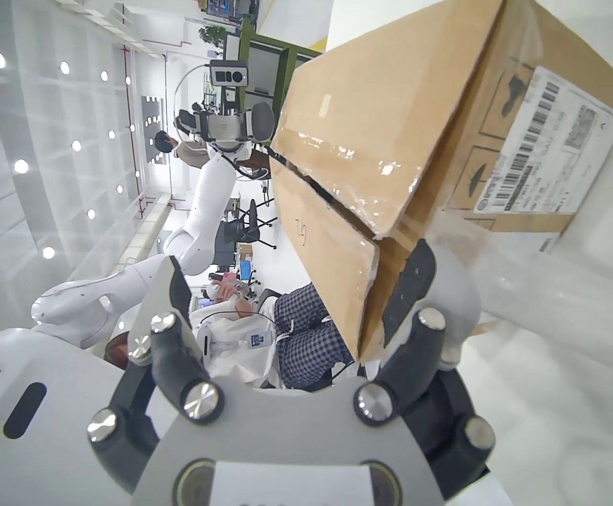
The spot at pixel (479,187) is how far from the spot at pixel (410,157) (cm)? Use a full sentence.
The Euclidean distance from the spot at pixel (410,157) to the spot at pixel (479,187) measures 4.5 centimetres.
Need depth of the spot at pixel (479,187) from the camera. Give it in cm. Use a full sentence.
The estimated depth of the spot at pixel (479,187) from the camera is 12.1 centimetres.
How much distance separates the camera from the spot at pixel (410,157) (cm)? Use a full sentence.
From the lens, the spot at pixel (410,157) is about 11.7 centimetres away.
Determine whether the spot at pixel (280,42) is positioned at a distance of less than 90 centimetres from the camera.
No.
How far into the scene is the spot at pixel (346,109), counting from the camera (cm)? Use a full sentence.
The spot at pixel (346,109) lies at roughly 17.6 centimetres from the camera.
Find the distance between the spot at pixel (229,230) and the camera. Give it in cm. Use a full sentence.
The depth at the spot at pixel (229,230) is 327.9 centimetres.
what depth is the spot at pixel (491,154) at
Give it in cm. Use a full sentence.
The camera sees the spot at pixel (491,154) at a depth of 11.2 centimetres.
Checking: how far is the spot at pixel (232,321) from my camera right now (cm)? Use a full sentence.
The spot at pixel (232,321) is at a depth of 101.6 centimetres.
